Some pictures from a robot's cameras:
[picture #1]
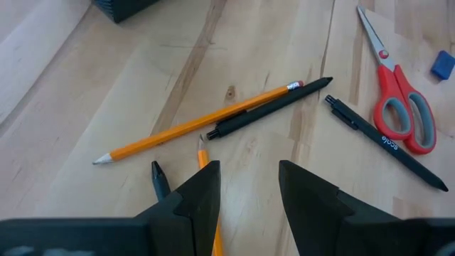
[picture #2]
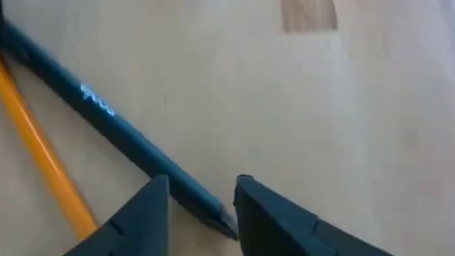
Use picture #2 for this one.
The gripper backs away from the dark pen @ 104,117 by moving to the right.
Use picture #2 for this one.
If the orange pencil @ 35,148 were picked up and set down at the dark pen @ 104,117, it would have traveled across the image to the right.
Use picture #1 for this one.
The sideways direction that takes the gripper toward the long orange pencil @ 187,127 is left.
